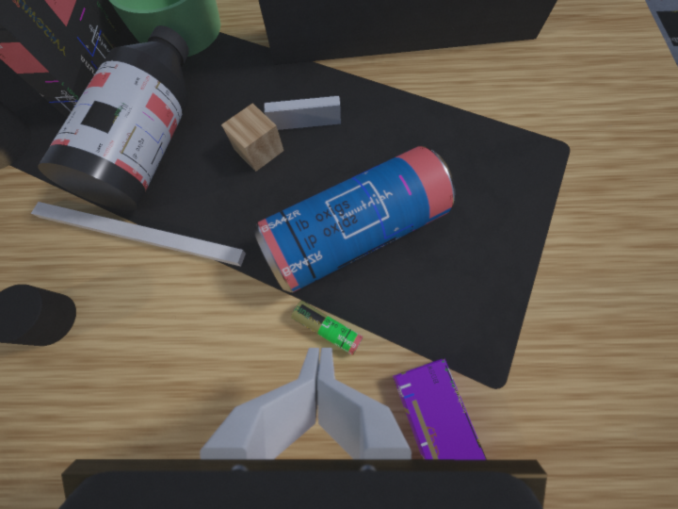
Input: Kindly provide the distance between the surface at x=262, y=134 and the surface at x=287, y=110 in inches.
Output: 1.4
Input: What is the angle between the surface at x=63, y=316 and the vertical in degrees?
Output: 0
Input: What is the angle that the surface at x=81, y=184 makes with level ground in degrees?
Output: 90
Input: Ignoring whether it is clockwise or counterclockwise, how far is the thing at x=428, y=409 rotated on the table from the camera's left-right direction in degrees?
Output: 72
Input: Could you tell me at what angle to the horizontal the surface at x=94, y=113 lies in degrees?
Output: 10
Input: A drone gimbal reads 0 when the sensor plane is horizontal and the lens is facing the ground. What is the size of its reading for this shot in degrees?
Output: 20
